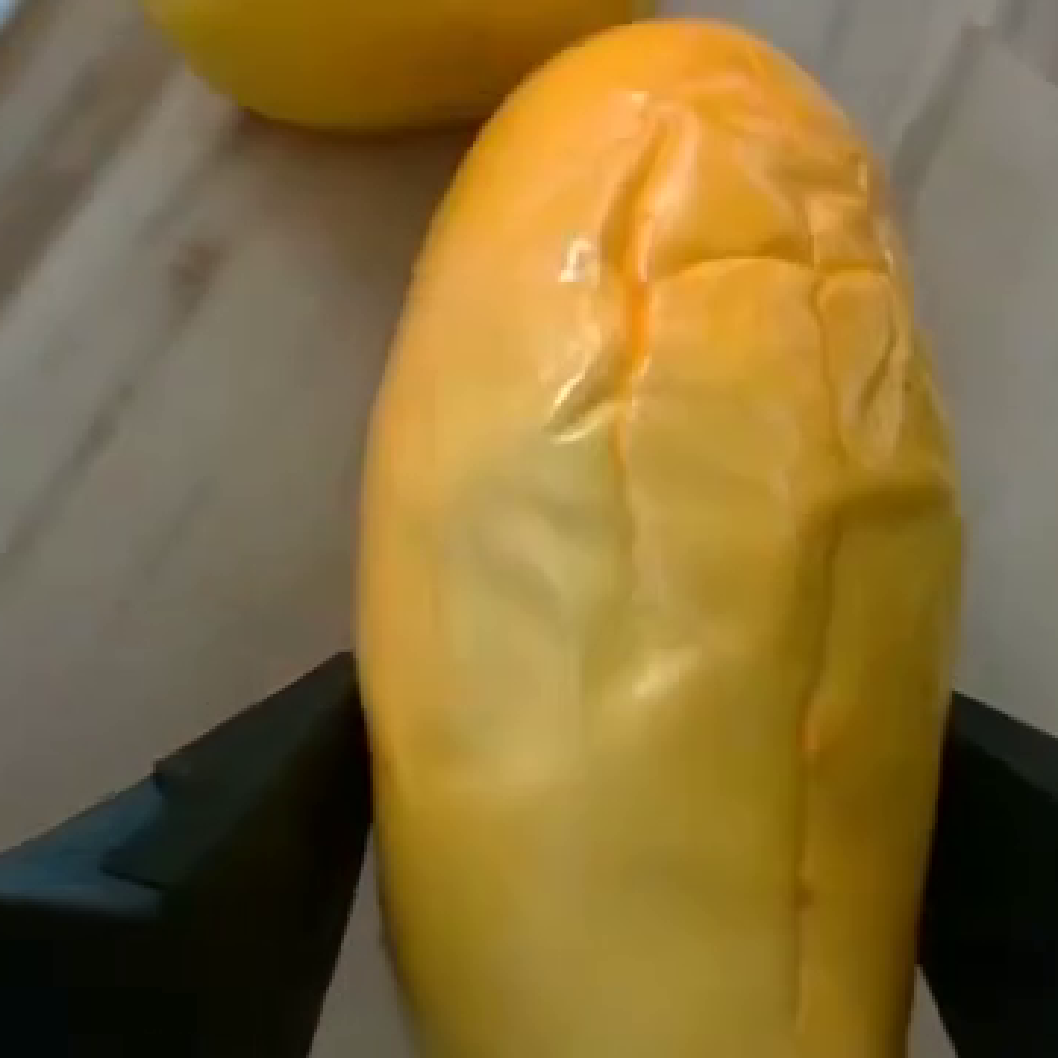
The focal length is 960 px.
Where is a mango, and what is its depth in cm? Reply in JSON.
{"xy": [659, 559], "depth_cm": 6.8}
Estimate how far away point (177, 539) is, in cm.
10.9
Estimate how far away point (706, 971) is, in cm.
6.5
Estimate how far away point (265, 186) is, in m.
0.117
